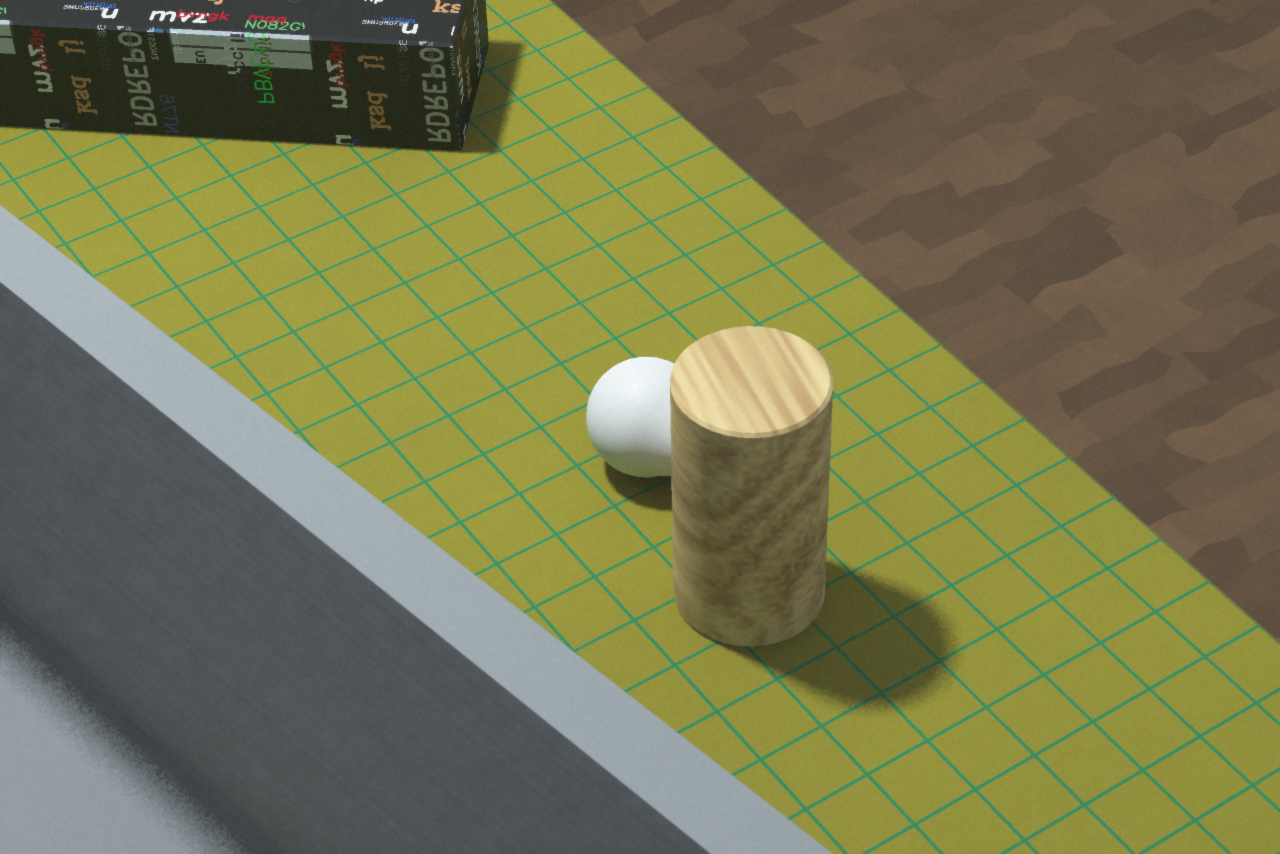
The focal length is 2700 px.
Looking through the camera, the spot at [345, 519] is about 455 millimetres away.
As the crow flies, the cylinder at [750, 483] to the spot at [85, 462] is 135 millimetres.
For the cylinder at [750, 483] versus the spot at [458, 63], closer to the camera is the cylinder at [750, 483].
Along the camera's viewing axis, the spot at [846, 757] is 569 millimetres out.
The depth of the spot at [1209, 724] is 573 millimetres.
